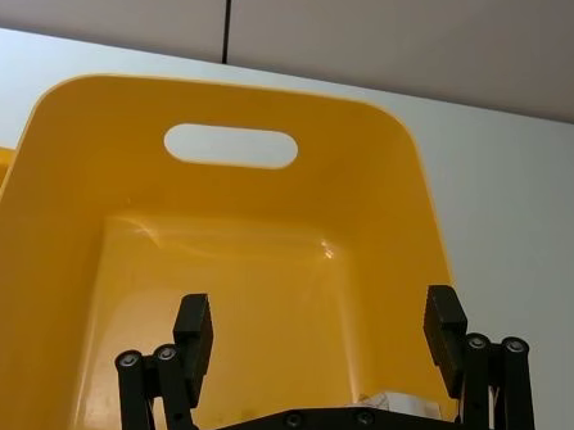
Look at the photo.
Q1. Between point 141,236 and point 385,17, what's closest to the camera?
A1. point 141,236

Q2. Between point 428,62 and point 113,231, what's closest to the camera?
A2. point 113,231

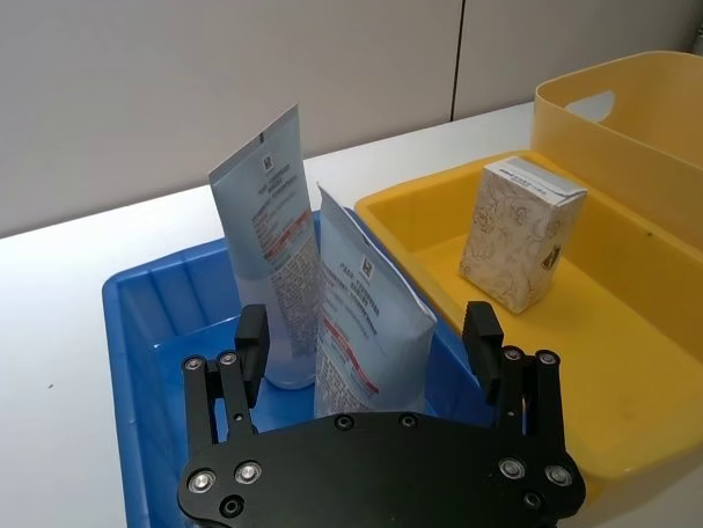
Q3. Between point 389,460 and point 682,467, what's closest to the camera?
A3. point 389,460

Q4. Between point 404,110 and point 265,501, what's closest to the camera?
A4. point 265,501

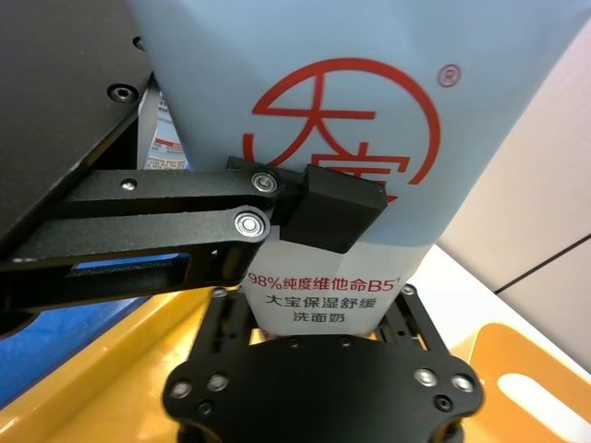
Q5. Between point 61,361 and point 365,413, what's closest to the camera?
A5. point 365,413

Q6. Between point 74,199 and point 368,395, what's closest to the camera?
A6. point 74,199

